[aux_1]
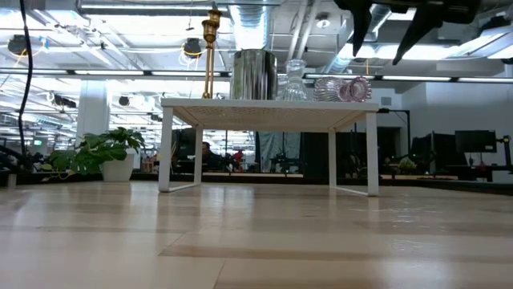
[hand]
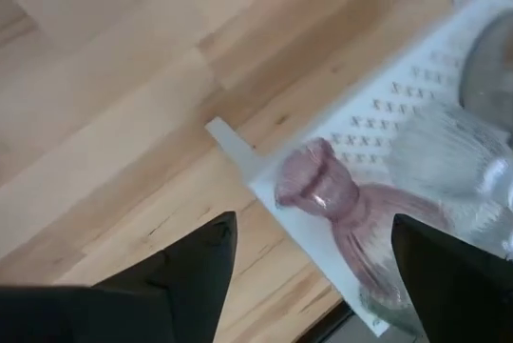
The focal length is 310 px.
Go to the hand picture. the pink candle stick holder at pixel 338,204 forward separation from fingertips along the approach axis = 2 in
